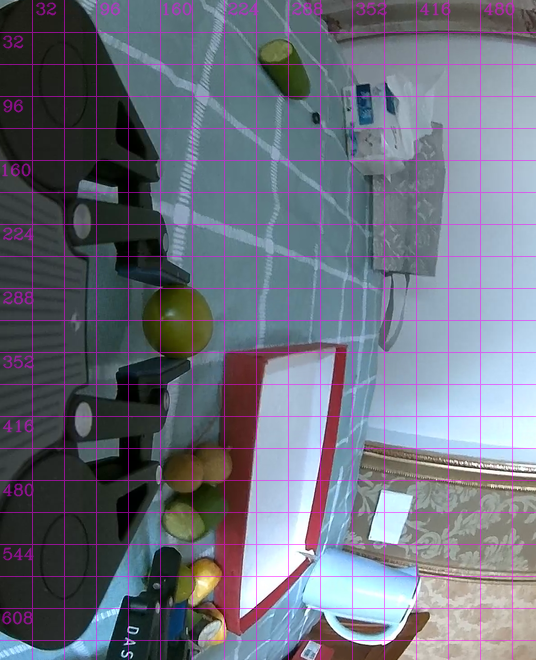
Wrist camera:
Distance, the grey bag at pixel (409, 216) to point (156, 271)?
Approx. 21.0 in

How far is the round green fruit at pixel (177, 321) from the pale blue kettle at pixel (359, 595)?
Approx. 27.3 in

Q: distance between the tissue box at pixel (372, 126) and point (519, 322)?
Approx. 24.1 in

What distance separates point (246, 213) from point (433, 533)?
Approx. 35.9 in

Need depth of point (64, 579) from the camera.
Approx. 1.7 in

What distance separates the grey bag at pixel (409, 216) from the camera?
Approx. 20.7 in

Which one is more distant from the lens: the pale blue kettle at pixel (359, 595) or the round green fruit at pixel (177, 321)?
The pale blue kettle

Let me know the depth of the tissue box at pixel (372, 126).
Approx. 15.8 in

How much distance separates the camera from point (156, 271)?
Approx. 4.2 in

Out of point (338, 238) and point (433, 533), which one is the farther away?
Point (433, 533)

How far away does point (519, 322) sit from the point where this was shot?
Approx. 26.4 in

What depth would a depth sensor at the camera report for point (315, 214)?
Approx. 14.0 in

